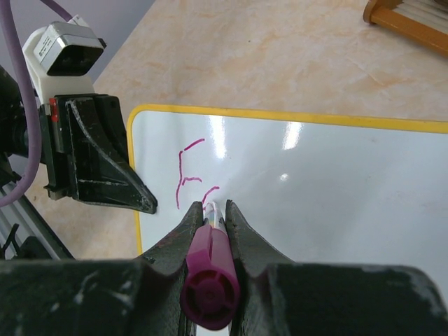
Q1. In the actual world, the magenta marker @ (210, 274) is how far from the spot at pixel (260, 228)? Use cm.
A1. Roughly 14.3 cm.

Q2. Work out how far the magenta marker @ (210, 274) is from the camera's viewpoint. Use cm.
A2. The depth is 6.8 cm.

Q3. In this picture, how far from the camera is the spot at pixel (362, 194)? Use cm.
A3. 16.4 cm from the camera.

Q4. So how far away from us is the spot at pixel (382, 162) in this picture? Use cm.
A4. Around 15.5 cm.

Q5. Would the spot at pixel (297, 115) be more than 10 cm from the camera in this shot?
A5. yes

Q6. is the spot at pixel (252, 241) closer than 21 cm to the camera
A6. yes

